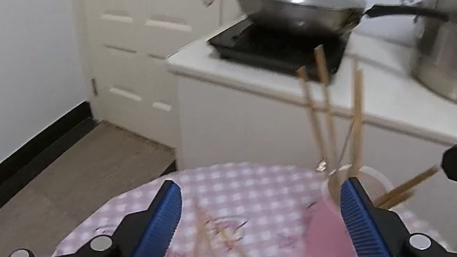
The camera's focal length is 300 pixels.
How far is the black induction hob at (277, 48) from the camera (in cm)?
63.8
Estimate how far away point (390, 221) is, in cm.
8.8
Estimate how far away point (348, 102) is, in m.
0.539
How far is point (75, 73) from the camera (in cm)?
149.7
